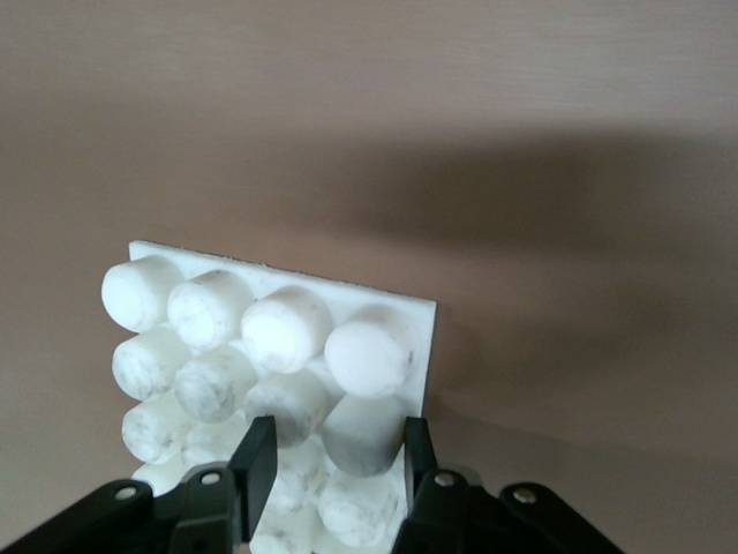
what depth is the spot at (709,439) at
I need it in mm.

About 129 millimeters

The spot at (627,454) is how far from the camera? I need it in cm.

About 13.9 centimeters

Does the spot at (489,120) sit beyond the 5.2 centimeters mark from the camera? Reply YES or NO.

YES

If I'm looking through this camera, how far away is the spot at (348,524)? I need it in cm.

About 15.9 centimeters

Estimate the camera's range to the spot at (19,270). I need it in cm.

About 21.7 centimeters

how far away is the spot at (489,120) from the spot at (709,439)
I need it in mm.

About 112 millimeters

